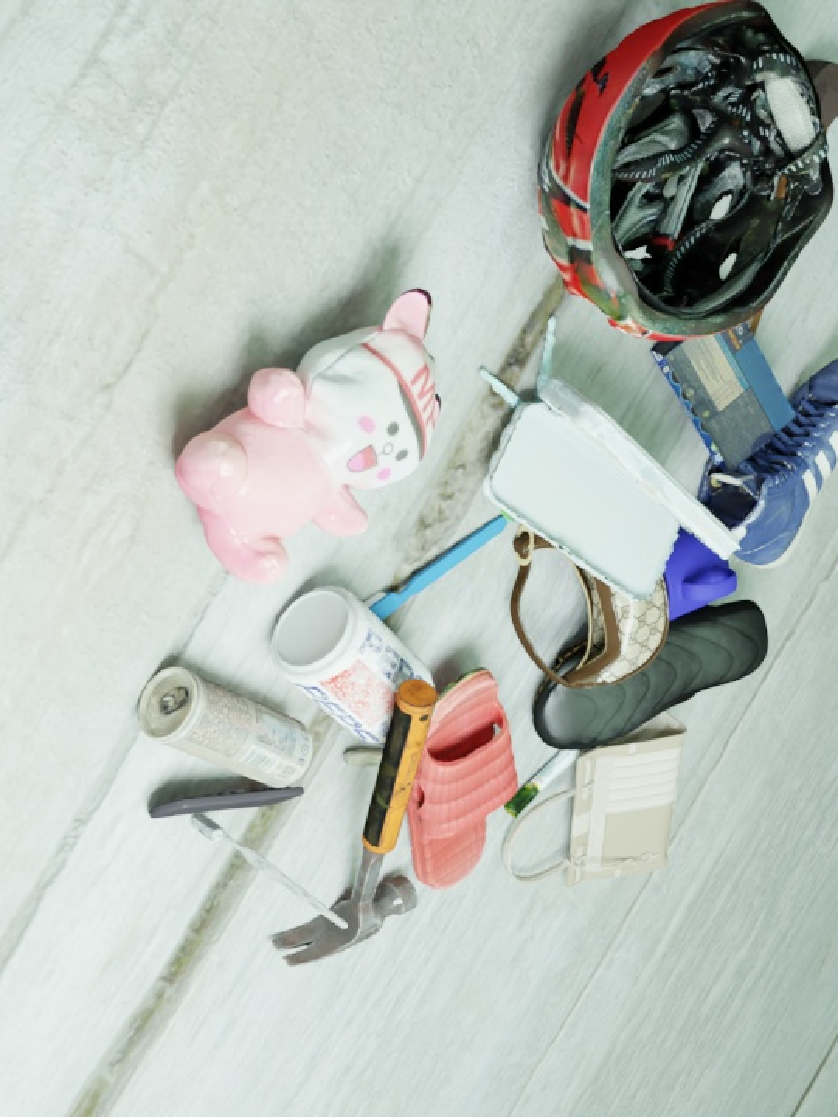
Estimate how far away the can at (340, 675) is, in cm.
107.3
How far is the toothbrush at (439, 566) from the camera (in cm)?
114.3
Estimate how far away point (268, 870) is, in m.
0.999
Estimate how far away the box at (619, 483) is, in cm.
115.3
